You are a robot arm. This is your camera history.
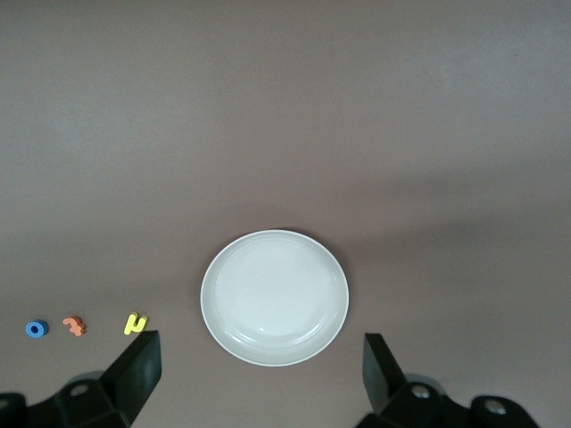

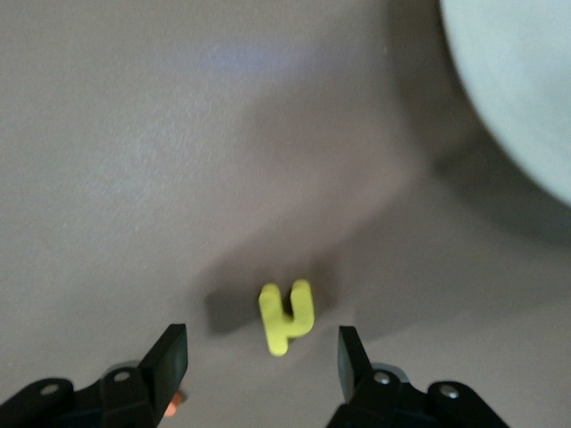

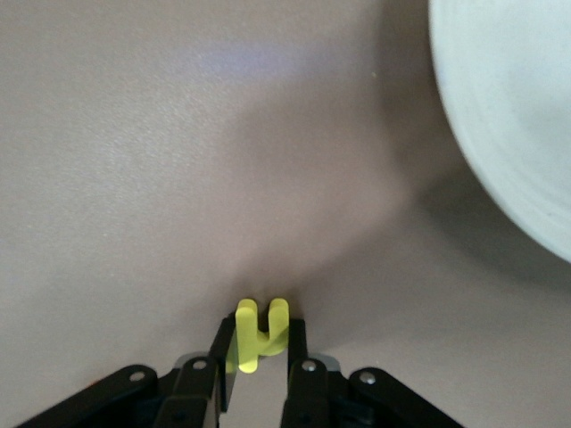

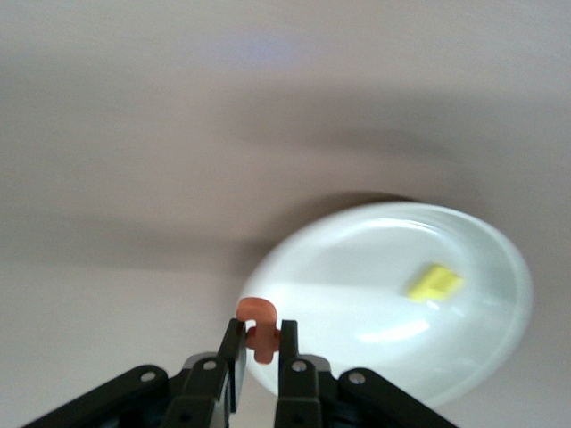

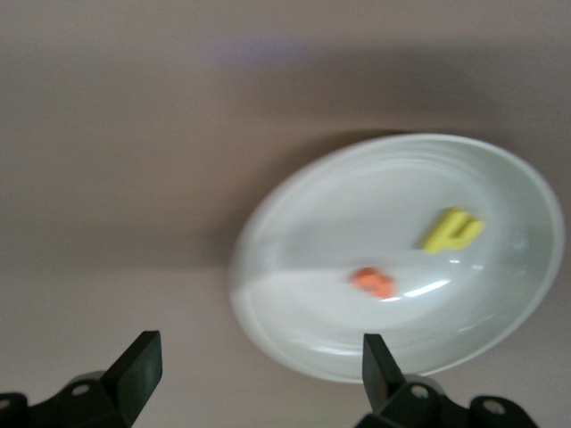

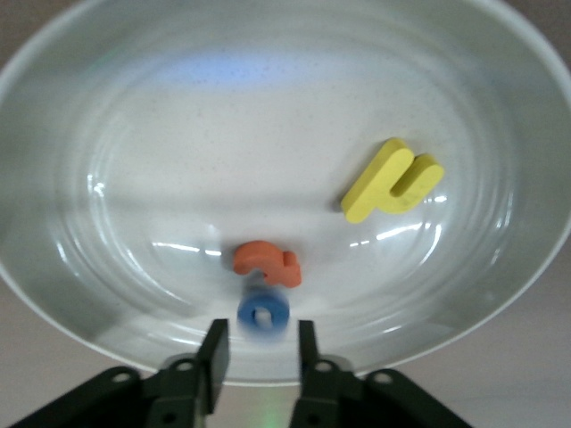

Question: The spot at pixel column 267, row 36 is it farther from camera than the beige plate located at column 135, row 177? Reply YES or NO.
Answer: NO

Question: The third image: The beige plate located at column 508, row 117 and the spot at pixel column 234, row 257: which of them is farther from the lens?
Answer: The spot at pixel column 234, row 257

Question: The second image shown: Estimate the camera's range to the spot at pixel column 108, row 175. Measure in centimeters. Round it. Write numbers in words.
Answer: Fifteen centimetres

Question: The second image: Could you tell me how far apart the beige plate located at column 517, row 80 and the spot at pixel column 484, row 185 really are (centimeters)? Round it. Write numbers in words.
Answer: Four centimetres

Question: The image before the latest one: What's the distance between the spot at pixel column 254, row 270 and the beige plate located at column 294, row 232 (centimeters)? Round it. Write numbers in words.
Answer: Four centimetres

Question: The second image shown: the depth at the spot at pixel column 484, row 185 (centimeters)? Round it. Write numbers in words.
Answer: Fourteen centimetres

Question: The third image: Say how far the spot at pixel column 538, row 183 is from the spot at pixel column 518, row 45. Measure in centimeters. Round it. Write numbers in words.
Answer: Five centimetres

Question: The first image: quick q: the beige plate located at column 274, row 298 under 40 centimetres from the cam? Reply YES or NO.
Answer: NO

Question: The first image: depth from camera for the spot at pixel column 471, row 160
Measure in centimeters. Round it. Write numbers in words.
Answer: Forty-five centimetres

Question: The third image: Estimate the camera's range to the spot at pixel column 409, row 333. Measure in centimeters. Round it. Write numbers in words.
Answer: Fifteen centimetres

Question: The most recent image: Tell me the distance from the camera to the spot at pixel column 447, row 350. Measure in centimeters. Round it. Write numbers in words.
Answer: Twenty-three centimetres

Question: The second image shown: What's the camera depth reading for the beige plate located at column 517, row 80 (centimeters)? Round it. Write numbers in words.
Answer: Twelve centimetres

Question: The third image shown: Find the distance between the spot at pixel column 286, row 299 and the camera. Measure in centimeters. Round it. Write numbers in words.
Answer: Fifteen centimetres

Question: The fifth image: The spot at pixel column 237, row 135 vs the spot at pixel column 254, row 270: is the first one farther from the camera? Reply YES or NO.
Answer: NO

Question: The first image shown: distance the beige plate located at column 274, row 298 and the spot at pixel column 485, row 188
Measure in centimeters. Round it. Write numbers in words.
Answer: Thirty-two centimetres

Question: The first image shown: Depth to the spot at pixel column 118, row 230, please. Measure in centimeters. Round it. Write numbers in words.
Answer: Forty-six centimetres

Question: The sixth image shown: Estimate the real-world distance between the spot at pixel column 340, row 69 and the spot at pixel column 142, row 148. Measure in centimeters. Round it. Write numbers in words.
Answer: Seven centimetres

